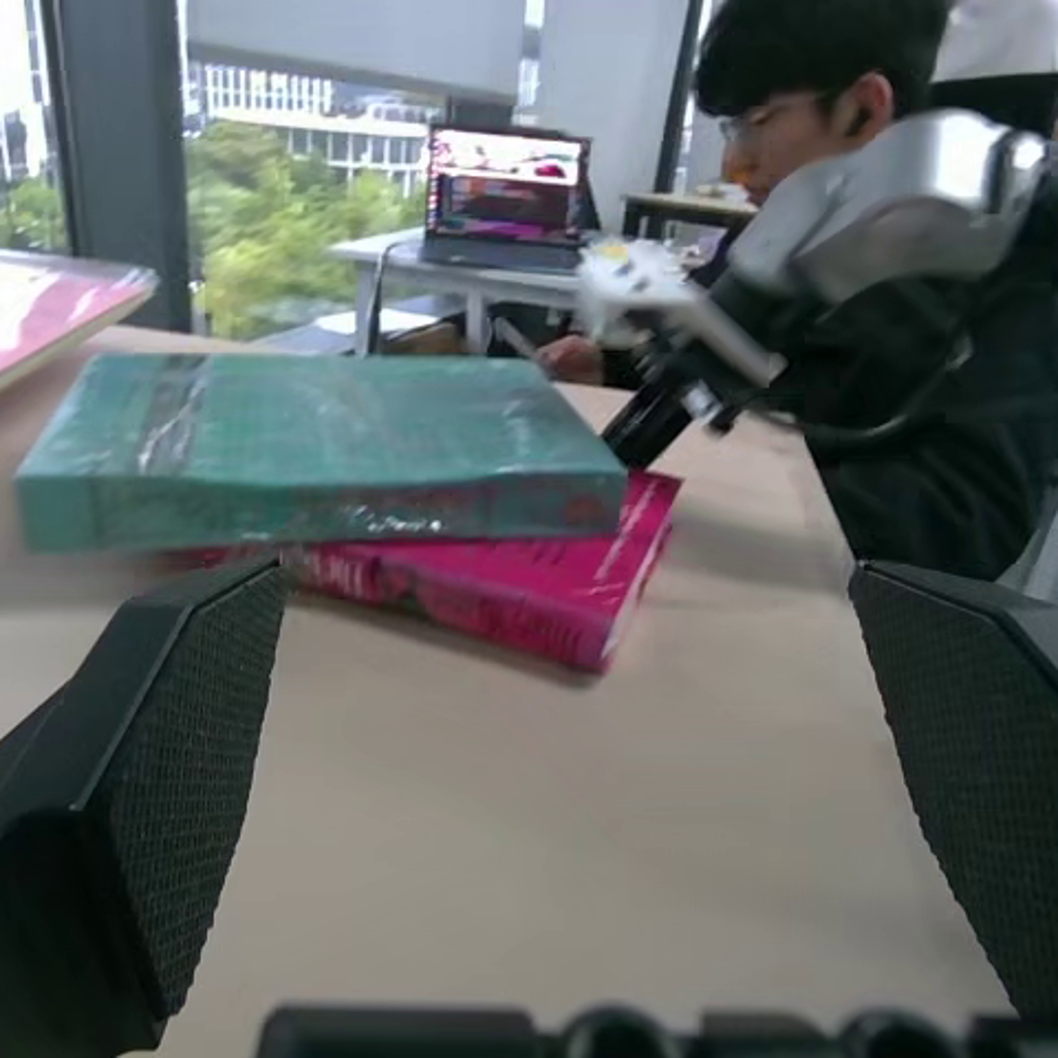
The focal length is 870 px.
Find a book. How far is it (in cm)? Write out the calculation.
Position in the image: (166, 452)
Edge pixels: (29, 452), (611, 452)
Size in the image = 611 - 29 = 582 px
Physical size ~ 23.7 cm
Distance from the camera = focal length * physical size / size in the image = 870 * 23.7 / 582 = 35.4 cm
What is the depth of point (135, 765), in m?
0.06
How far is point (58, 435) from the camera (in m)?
0.35
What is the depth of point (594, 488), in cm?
36.5
